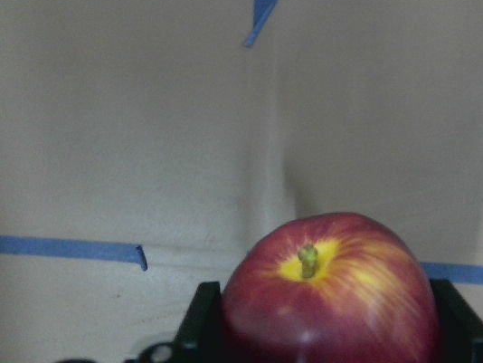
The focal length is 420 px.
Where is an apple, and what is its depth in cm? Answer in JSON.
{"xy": [330, 290], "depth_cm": 12.2}
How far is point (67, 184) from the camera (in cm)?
21.4
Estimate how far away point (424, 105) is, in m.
0.193
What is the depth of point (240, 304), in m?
0.129
